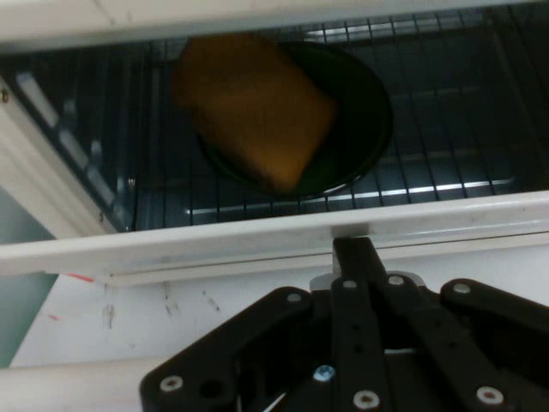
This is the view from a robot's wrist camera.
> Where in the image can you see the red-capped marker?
not in frame
